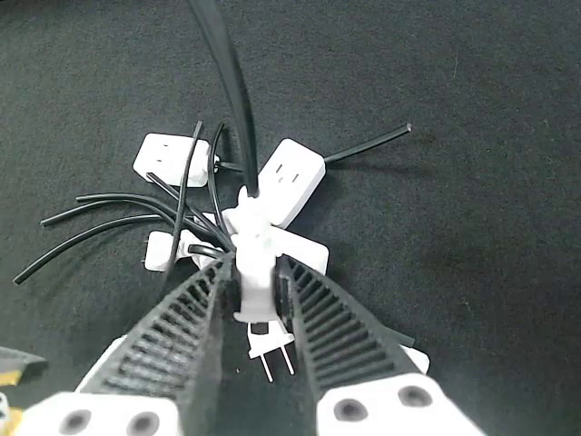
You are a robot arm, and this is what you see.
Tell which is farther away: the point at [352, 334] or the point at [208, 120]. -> the point at [208, 120]
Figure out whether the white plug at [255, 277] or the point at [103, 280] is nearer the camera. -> the white plug at [255, 277]
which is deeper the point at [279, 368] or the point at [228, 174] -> the point at [228, 174]
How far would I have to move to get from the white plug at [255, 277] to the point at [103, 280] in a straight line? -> 17.4 cm
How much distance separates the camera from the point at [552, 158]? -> 22.8 cm
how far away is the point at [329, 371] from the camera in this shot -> 8.6 cm
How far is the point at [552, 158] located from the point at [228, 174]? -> 19.2 cm
